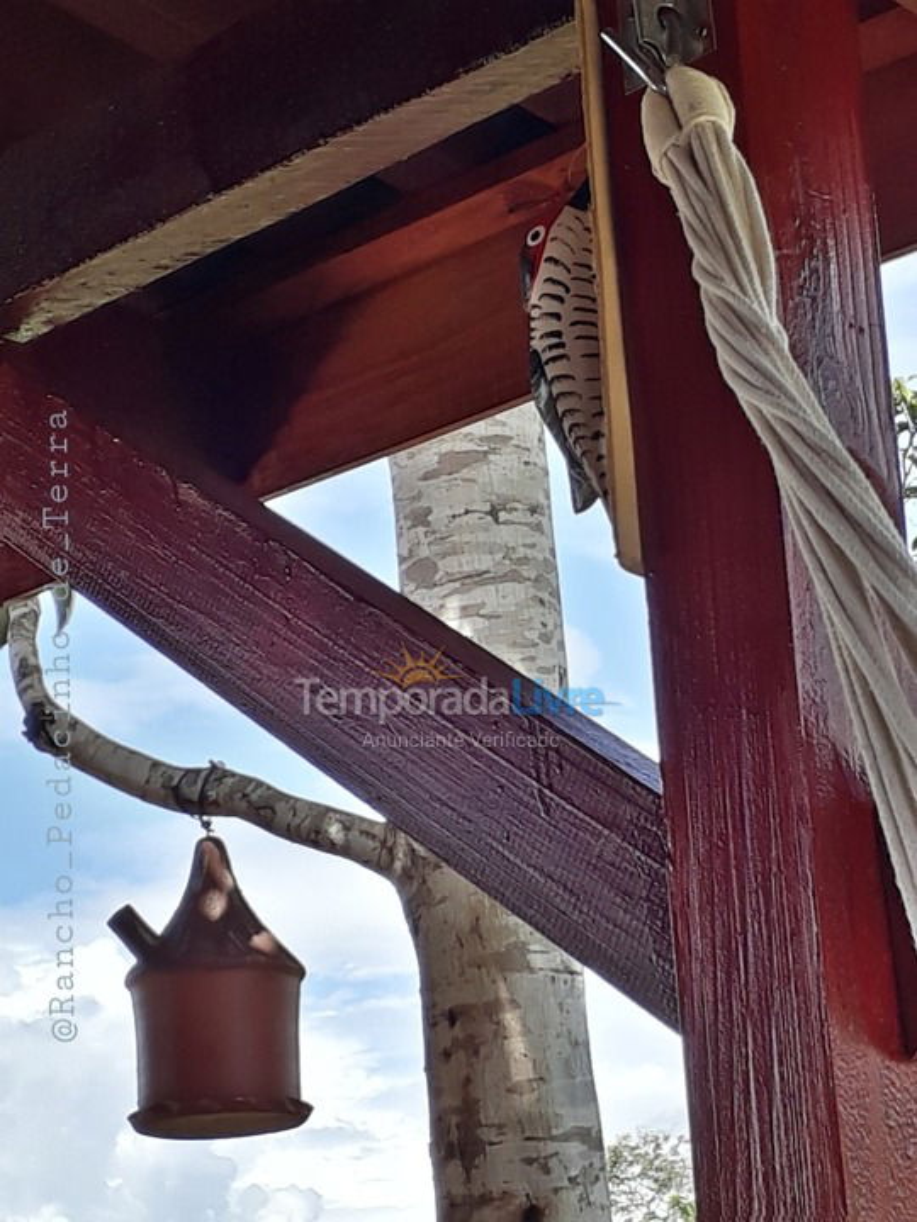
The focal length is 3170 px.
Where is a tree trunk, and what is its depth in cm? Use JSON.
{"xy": [452, 924], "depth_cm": 401.4}
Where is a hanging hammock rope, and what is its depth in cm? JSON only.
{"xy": [800, 454], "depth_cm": 202.2}
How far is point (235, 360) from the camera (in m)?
3.333
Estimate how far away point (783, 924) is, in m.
2.102
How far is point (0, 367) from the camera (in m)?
2.900
